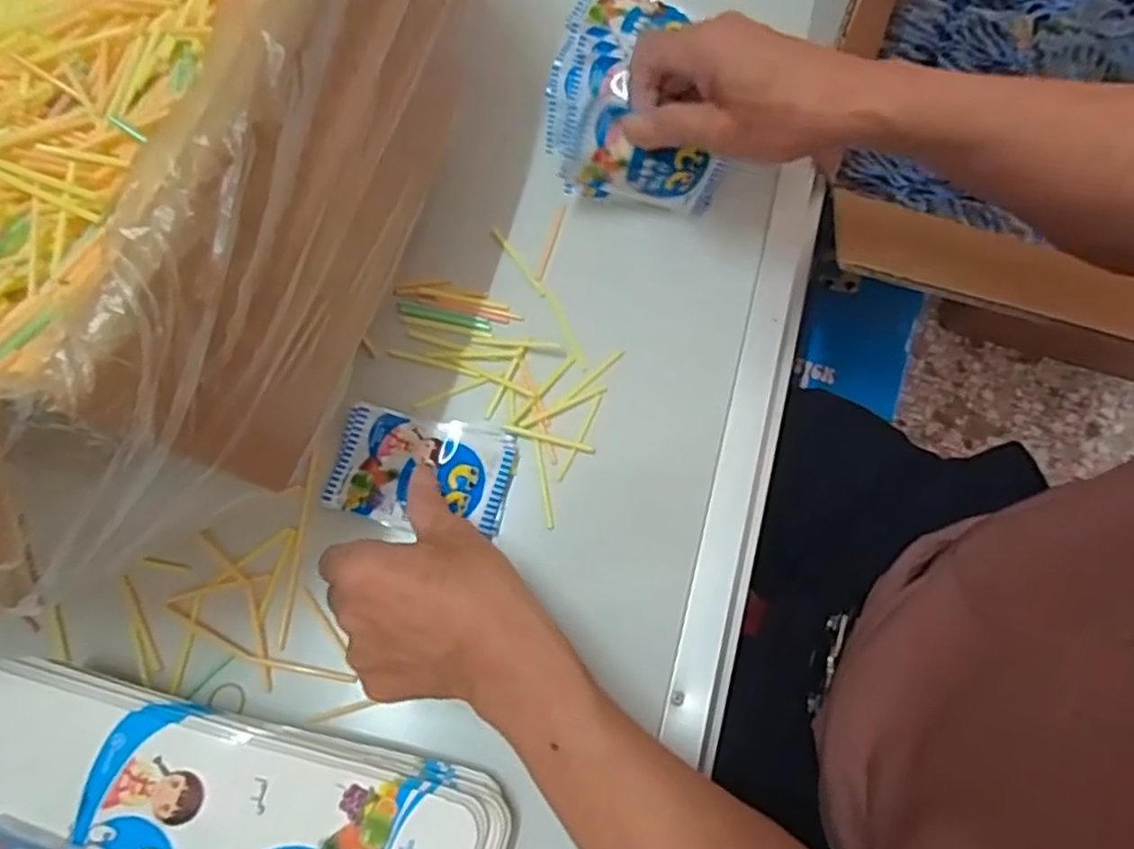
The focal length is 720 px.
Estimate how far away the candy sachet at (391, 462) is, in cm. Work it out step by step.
Opposite edges: (336, 457), (509, 492)
True size ≈ 10.8 cm
Size in pixels = √((509 - 336)² + (492 - 457)²) = 177 px
Depth = focal length · true size / size in pixels = 720 · 10.8 / 177 = 43.9 cm
